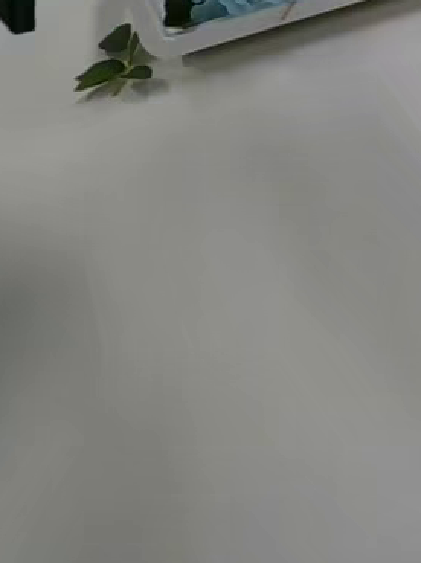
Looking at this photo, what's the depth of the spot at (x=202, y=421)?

I'd estimate 349 millimeters.

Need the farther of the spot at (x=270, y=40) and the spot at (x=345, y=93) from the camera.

The spot at (x=270, y=40) lies farther out.

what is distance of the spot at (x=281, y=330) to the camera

Depth: 375 millimeters.

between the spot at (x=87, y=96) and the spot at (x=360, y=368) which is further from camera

The farther one is the spot at (x=87, y=96).

